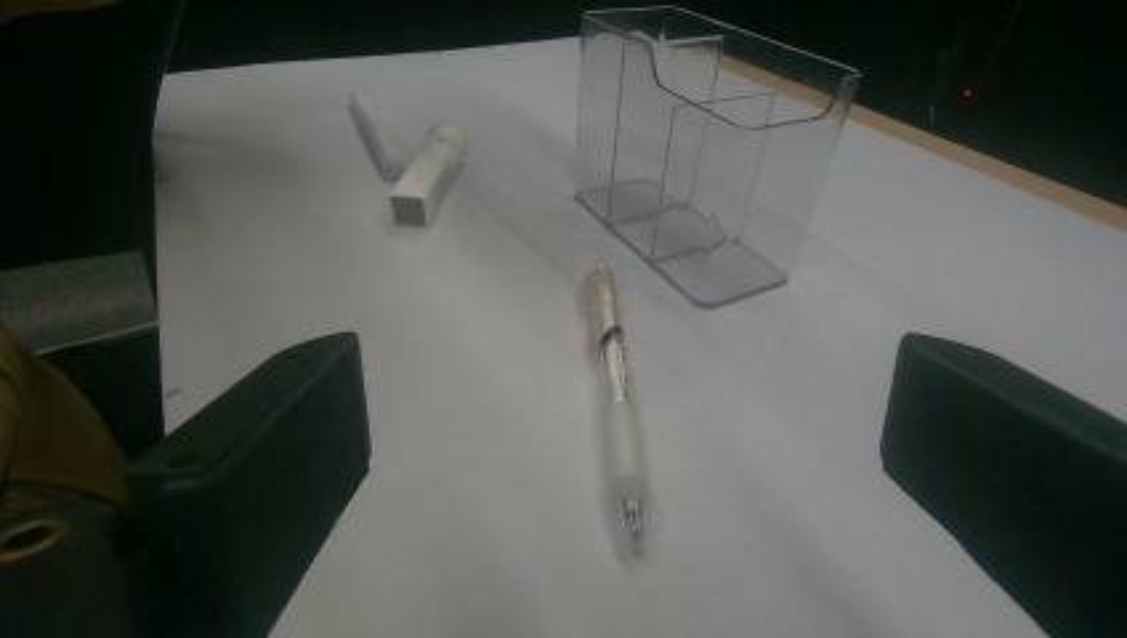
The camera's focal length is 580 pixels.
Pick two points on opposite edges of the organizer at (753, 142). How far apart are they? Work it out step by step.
Actual size ≈ 12.7 cm
Edge pixels: (581, 118), (817, 201)
Apparent size = sqrt((817 - 581)^2 + (201 - 118)^2) = 250 px
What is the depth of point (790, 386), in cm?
23.4
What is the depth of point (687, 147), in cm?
24.3
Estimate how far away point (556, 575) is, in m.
0.17
